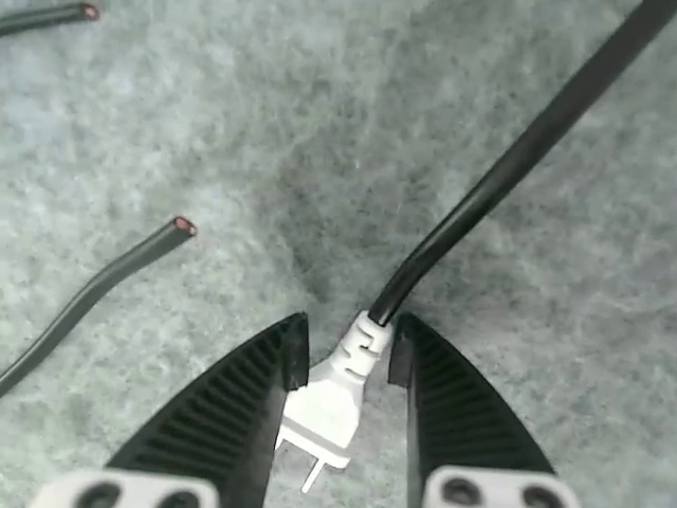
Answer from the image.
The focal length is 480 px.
Input: How far do you reckon the surface at column 467, row 109 is from the surface at column 564, row 307? Answer in cm. Tell me briefly.
Output: Roughly 5.5 centimetres in a straight line.
Input: If I'm looking through this camera, how far away is the surface at column 92, row 368? Answer in cm. Tell me briefly.
Output: Looks like 16.3 centimetres.
Input: Which object lies further away from the lens, the surface at column 431, row 402 or the surface at column 564, row 307? Tell me briefly.
Output: The surface at column 564, row 307, by depth.
